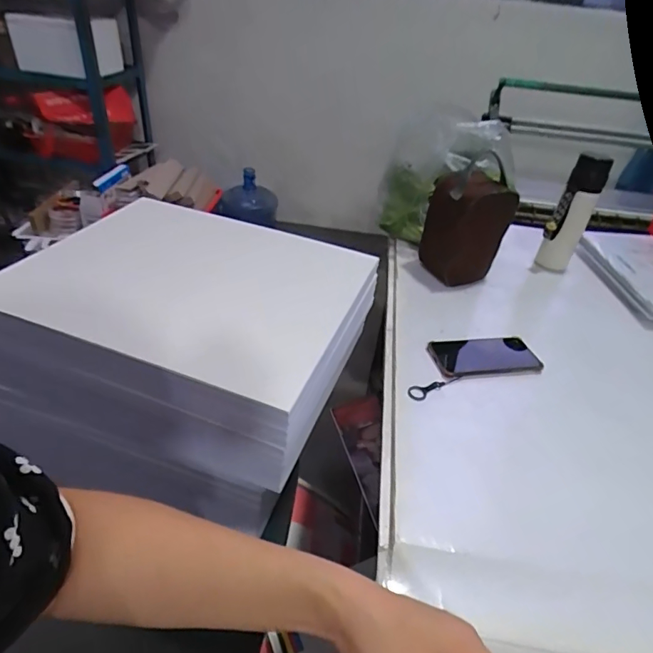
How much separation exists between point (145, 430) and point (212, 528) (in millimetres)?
267

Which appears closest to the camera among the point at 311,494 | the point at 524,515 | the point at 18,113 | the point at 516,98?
the point at 524,515

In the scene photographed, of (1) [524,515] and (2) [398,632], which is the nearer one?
(2) [398,632]

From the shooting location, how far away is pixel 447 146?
94.7 cm

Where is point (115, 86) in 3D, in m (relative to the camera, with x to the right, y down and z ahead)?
(-0.873, -0.991, 1.935)

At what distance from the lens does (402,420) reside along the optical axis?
0.647 meters

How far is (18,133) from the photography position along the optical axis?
1.973 m

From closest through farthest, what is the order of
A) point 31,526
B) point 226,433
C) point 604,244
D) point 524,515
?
point 31,526 → point 226,433 → point 524,515 → point 604,244

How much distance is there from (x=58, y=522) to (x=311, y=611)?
0.565 ft

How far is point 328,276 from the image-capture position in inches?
30.85

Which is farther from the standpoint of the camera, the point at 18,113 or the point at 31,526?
the point at 18,113

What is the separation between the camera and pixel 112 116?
1876mm

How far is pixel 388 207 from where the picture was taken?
1.044 m

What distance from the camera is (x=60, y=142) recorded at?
1912 mm

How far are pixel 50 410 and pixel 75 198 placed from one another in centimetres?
120.9

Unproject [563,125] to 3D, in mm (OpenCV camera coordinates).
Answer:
(830, -703, 1641)

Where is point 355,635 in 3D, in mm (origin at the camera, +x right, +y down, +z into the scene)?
(18, 195, 296)

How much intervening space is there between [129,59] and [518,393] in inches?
93.02

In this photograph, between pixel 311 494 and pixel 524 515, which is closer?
pixel 524 515

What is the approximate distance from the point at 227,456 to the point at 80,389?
0.635 feet

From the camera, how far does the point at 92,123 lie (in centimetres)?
189.9

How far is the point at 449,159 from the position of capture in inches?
38.09

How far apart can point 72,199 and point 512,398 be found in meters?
1.544
